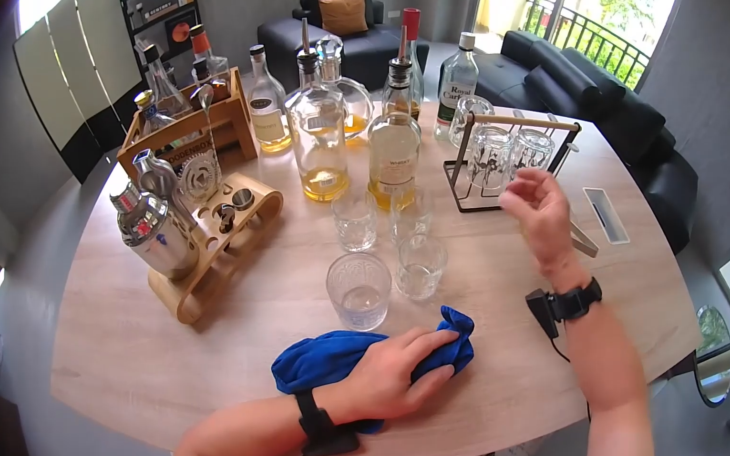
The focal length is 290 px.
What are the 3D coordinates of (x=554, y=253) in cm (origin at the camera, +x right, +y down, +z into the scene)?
(22.0, 2.7, 28.9)

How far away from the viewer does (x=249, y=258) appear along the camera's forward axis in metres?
0.46

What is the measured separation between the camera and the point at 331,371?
0.33 metres

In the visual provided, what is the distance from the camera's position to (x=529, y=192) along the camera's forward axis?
36.5cm

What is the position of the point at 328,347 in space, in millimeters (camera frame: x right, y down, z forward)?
(-48, 150, 345)

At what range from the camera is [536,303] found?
0.32 m

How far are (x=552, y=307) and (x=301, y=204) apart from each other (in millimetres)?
444

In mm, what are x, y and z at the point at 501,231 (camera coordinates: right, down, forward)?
(247, 4, 488)

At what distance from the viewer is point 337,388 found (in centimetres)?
30.0

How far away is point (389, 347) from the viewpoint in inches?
12.33

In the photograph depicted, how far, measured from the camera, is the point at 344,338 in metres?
0.36

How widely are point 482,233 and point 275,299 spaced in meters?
0.36

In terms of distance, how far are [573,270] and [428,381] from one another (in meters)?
0.22

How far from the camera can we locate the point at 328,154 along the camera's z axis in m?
0.54

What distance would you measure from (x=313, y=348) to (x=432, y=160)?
43.4cm

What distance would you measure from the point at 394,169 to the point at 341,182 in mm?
126

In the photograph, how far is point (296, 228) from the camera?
49.9 cm

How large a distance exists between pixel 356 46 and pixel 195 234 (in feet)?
5.88
